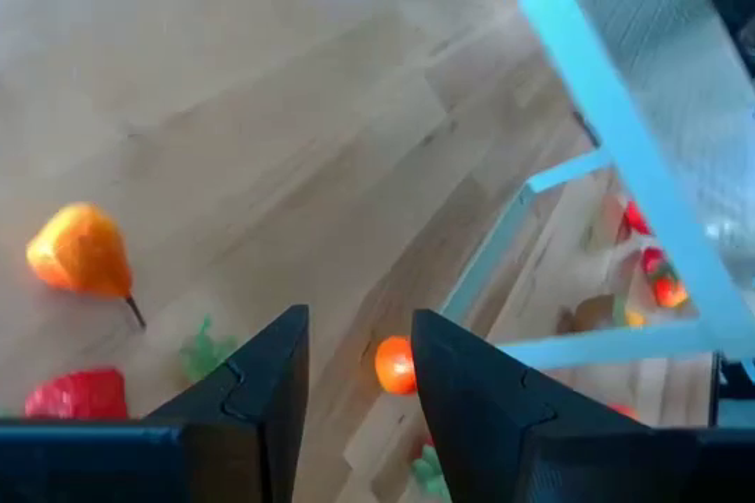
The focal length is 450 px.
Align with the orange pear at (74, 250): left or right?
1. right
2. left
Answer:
2. left
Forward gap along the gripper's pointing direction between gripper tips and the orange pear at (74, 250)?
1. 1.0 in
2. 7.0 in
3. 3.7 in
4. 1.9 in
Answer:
4. 1.9 in
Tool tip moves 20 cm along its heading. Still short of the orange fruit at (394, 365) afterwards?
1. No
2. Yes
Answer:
1. No
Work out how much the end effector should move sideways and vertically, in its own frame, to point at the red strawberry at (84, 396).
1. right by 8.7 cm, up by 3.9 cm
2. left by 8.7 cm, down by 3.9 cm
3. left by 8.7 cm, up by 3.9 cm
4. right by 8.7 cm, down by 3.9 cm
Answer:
2. left by 8.7 cm, down by 3.9 cm
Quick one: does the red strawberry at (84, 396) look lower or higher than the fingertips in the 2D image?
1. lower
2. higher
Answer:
1. lower
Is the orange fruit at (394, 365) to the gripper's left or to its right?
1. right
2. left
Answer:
1. right
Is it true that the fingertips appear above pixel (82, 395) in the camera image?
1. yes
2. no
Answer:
1. yes
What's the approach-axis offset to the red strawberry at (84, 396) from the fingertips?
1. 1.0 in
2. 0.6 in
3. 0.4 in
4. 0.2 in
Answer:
1. 1.0 in
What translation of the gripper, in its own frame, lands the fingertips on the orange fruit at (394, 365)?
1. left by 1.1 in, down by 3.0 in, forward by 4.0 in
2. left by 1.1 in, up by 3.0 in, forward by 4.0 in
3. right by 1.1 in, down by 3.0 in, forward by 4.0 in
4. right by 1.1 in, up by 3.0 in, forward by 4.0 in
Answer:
3. right by 1.1 in, down by 3.0 in, forward by 4.0 in
